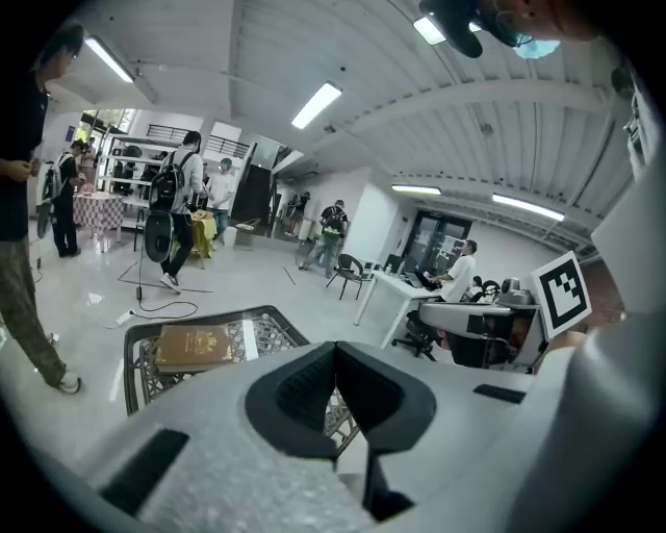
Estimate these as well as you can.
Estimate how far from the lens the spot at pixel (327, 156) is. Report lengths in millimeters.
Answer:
3693 millimeters
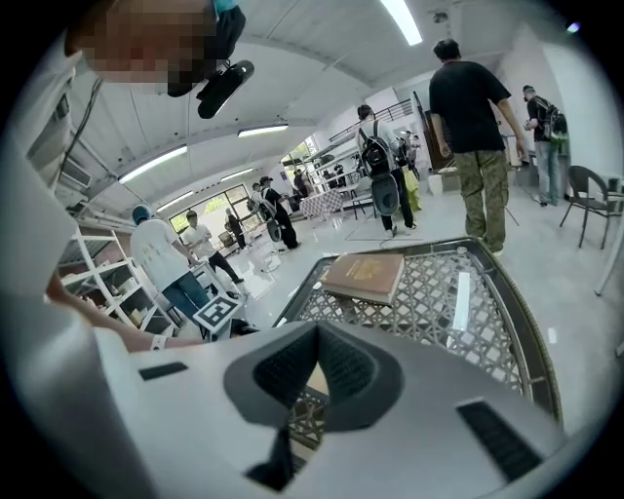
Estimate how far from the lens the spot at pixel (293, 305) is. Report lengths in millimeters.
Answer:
463 millimeters
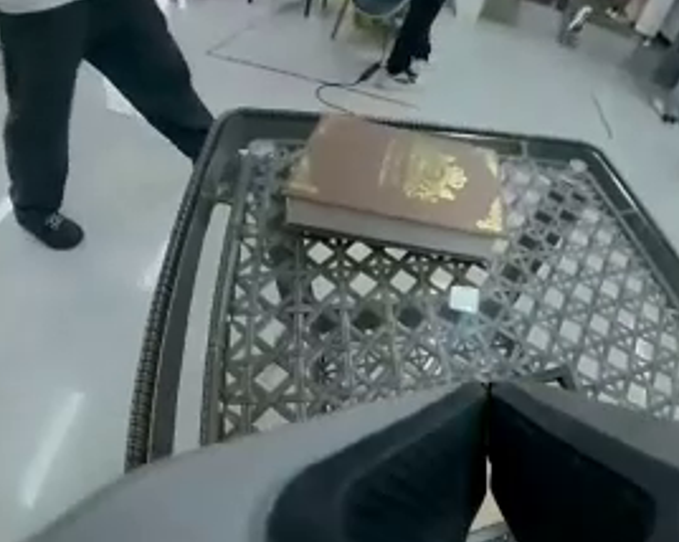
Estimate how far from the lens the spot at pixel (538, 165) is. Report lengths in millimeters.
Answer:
508 millimeters
